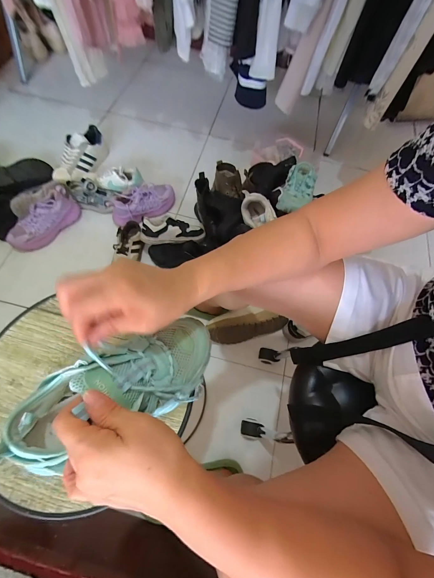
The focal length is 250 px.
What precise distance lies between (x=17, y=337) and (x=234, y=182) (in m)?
0.830

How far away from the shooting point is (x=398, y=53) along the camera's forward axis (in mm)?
685

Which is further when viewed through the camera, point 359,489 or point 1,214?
point 1,214

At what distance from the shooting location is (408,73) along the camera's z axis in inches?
28.07

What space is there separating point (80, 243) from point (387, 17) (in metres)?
1.206

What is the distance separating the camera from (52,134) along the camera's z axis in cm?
127.3

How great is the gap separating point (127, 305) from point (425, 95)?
1.567m

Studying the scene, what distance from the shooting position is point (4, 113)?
3.960ft

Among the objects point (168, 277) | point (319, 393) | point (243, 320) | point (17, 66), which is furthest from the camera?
point (17, 66)

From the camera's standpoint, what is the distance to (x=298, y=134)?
1.349 metres

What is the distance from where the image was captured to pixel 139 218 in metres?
0.923

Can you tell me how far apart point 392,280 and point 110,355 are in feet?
1.386

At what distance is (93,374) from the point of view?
23.5 cm

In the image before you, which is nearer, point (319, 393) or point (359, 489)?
point (359, 489)

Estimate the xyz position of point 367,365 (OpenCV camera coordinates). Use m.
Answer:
(0.252, 0.132, 0.407)

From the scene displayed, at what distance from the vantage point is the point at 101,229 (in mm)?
955

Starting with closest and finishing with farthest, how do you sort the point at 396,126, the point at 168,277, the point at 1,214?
the point at 168,277 → the point at 1,214 → the point at 396,126

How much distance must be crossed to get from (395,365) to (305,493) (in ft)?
0.702

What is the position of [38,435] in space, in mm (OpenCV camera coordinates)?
(-189, 157, 252)

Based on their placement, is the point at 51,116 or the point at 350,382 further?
the point at 51,116

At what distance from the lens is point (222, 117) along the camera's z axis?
45.43 inches

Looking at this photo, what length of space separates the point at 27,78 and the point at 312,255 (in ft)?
6.098

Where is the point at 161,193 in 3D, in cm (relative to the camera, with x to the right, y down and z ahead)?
(-21.7, -36.0, 96.3)
